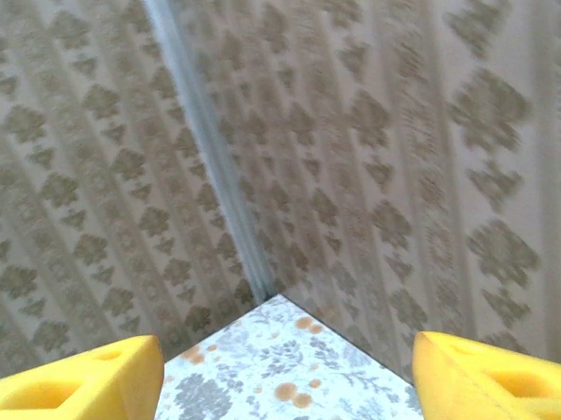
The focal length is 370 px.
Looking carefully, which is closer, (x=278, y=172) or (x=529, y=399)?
(x=529, y=399)

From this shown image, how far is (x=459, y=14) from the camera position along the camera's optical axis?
28.7 cm

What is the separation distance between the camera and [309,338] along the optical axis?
0.76m

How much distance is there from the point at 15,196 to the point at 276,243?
0.52 m

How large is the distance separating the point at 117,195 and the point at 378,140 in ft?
1.93

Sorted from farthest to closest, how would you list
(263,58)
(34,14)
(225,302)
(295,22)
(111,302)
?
(225,302)
(111,302)
(34,14)
(263,58)
(295,22)

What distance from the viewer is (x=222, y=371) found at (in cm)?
74.2

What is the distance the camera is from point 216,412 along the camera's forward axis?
64.9 cm

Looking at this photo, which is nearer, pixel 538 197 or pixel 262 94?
pixel 538 197

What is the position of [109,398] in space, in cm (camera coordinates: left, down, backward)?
(3.2, 3.5, -6.8)

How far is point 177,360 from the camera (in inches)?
32.28

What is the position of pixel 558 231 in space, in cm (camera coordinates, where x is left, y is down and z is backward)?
(-22.5, 1.8, -29.3)

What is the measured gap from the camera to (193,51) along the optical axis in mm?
756

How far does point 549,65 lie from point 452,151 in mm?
107

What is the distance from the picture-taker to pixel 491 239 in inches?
13.78

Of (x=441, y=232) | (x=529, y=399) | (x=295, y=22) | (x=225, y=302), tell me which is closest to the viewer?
(x=529, y=399)

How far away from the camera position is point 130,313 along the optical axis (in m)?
0.84

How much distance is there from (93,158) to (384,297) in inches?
24.47

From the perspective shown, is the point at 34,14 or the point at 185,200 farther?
the point at 185,200

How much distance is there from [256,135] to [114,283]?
1.503 ft

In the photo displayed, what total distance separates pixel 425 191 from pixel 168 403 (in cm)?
62.2

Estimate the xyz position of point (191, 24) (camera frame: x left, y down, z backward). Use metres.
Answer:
(0.172, -0.358, -0.707)

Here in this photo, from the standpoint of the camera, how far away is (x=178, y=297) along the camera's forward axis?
890 millimetres
